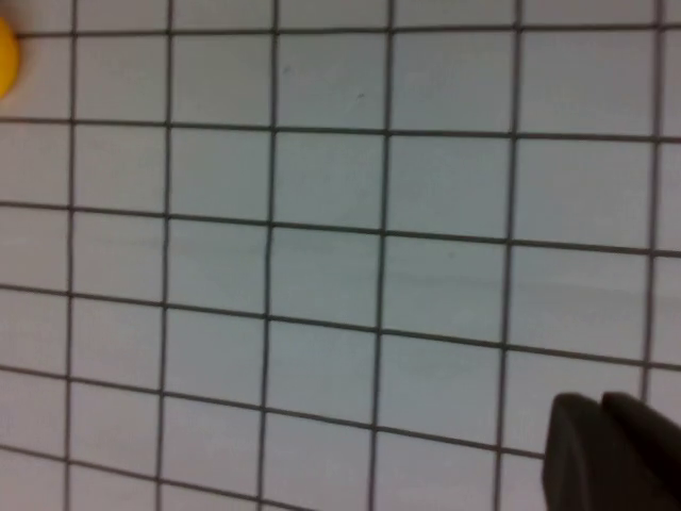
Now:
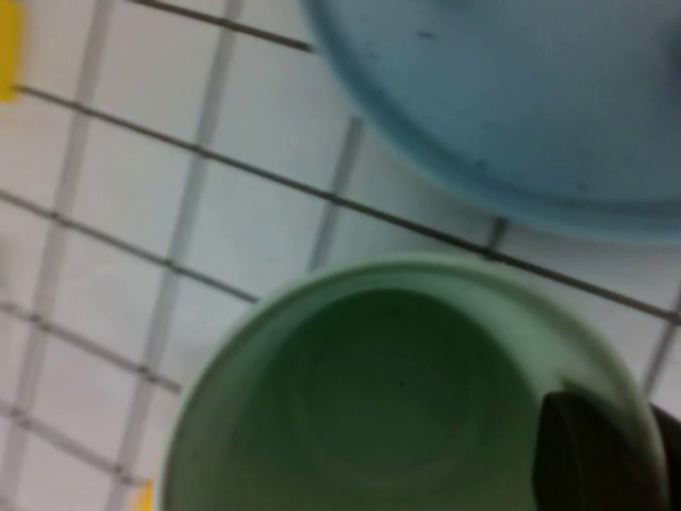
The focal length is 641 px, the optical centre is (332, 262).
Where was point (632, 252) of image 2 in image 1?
out of view
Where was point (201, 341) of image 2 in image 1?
out of view
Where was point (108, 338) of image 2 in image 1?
out of view
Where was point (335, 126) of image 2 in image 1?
out of view
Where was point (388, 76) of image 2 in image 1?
out of view
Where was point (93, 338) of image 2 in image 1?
out of view
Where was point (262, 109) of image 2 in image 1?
out of view
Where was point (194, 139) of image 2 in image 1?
out of view
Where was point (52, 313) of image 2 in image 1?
out of view
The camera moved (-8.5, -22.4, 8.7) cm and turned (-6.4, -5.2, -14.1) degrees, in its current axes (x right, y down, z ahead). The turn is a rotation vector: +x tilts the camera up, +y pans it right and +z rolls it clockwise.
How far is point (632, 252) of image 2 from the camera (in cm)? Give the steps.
Same point in image 1: out of view, so can't triangulate
Depth ≈ 16.5 cm
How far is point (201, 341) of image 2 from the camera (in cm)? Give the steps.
Same point in image 1: out of view, so can't triangulate
Depth ≈ 20.2 cm
